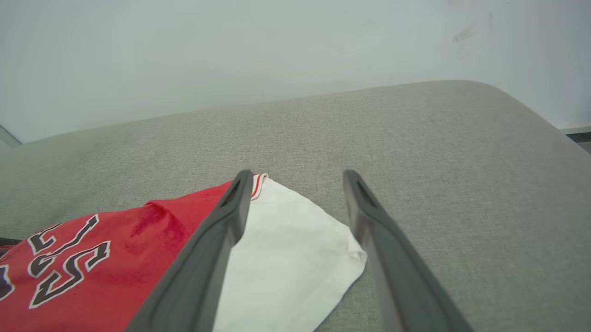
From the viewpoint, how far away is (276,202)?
0.222m

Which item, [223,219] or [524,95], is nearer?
[223,219]

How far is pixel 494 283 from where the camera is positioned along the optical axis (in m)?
0.156

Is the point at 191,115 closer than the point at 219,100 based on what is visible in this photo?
Yes

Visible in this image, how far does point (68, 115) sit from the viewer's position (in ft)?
2.142

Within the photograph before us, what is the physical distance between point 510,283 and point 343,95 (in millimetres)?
332

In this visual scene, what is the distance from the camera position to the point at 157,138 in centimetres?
37.2

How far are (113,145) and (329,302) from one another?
0.425m

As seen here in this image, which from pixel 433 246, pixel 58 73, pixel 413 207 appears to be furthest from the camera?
pixel 58 73

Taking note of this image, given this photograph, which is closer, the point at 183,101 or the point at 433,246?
the point at 433,246

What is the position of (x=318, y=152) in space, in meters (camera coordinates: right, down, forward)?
(0.029, -0.013, 0.277)

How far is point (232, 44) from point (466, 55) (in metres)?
0.545

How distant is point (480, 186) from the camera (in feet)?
0.704

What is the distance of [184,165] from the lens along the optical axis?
0.300 metres

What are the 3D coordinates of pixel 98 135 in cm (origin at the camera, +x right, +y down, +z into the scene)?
(-39.3, -5.5, 43.8)

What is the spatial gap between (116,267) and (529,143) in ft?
1.451

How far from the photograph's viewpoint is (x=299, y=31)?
0.492m

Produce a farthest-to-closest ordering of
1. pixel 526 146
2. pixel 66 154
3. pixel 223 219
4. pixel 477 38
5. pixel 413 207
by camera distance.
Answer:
pixel 477 38, pixel 66 154, pixel 526 146, pixel 413 207, pixel 223 219

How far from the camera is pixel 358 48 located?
512 millimetres

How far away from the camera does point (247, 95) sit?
1.951ft

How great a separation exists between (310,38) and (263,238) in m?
0.463

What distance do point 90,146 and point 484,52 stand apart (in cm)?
85.4

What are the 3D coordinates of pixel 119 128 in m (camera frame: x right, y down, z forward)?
(-0.357, -0.071, 0.450)
